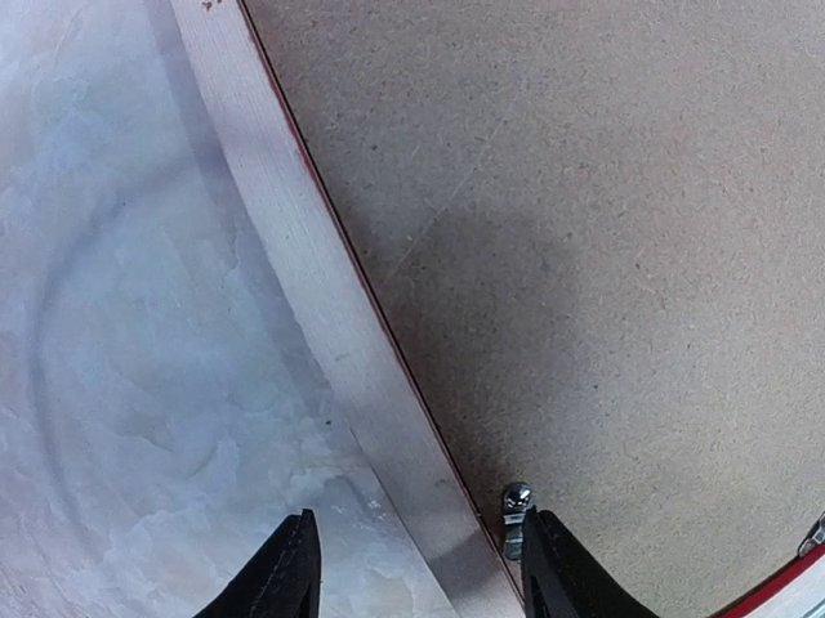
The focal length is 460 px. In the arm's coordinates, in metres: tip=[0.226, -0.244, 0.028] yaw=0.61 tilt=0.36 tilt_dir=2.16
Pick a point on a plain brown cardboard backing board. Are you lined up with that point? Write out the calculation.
Plain brown cardboard backing board: at (576, 187)
Spot straight below the gripper: (418, 531)
Offset right in the picture ~ 0.038 m
Offset up in the picture ~ 0.077 m
Picture right, in the arm's axes = (cos(yaw), sin(yaw)) = (cos(0.61), sin(0.61)) = (0.820, 0.573)
Picture up, in the arm's axes = (-sin(yaw), cos(yaw)) = (-0.573, 0.820)
Move = offset right * picture right + offset up * picture up = 0.038 * (0.820, 0.573) + 0.077 * (-0.573, 0.820) = (-0.013, 0.085) m
Target = tip + move = (0.226, -0.244) + (-0.013, 0.085) = (0.213, -0.159) m
Distance to move = sqrt((-0.013)**2 + 0.085**2) = 0.086 m
Lined up (within 0.02 m)? 0.086 >= 0.02, so no
